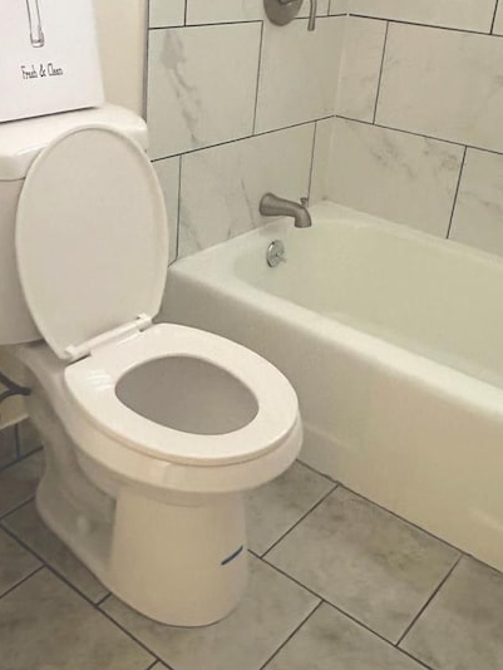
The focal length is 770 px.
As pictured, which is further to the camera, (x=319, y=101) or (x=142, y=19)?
(x=319, y=101)

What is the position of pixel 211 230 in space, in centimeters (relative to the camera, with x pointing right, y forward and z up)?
(-11, 208, 29)

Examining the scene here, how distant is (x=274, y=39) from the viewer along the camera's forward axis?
1993 millimetres

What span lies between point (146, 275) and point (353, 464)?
69 centimetres

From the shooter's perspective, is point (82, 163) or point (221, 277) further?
point (221, 277)

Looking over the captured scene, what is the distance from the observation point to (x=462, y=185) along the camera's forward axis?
218 cm

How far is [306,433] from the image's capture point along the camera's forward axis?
1946mm

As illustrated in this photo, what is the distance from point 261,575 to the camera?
1.66 metres

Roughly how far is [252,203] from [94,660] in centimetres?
125

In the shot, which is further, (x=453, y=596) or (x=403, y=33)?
(x=403, y=33)

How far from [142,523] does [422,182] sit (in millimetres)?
1321

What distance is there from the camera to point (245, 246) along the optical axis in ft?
7.03

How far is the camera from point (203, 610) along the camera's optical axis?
1.53 meters

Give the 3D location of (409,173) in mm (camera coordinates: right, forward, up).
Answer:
(468, 2263, 479)

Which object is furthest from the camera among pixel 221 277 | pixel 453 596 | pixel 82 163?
pixel 221 277

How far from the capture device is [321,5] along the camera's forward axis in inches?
82.8

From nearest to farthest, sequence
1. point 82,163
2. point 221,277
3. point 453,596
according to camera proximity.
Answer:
1. point 82,163
2. point 453,596
3. point 221,277

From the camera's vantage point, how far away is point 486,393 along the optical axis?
5.34 feet

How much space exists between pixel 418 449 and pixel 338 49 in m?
1.22

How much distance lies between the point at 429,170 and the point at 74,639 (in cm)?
154

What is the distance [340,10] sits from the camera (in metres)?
2.19

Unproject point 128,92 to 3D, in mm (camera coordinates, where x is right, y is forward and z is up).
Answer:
(-281, 1711, 555)

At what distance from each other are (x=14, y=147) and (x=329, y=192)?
1356mm
